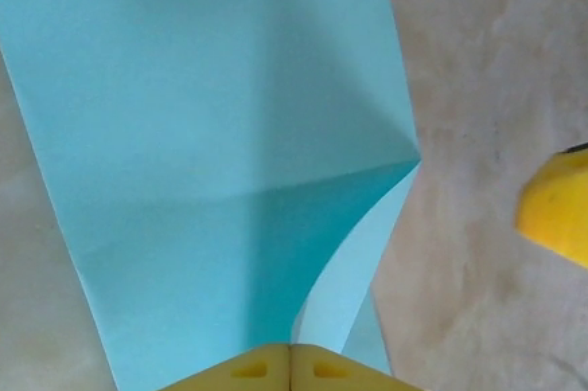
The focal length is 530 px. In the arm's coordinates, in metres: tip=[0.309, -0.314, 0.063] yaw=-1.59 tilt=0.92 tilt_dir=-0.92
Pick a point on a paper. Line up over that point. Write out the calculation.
Paper: pixel (189, 6)
Where the gripper would land: (145, 329)
Error right in the image ≈ 0.009 m
Error up in the image ≈ 0.081 m
Image right, in the arm's axes = (cos(yaw), sin(yaw)) = (cos(-1.59), sin(-1.59)) = (-0.019, -1.000)
Image up, in the arm's axes = (-sin(yaw), cos(yaw)) = (1.000, -0.019)
Move = error right × image right + error up × image up = 0.009 × (-0.019, -1.000) + 0.081 × (1.000, -0.019) = (0.081, -0.011) m
New position = tip + move = (0.309, -0.314) + (0.081, -0.011) = (0.390, -0.325) m
Distance to move = √(0.081² + (-0.011)²) = 0.082 m
Lined up already (within 0.02 m)? 0.082 ≥ 0.02, so no
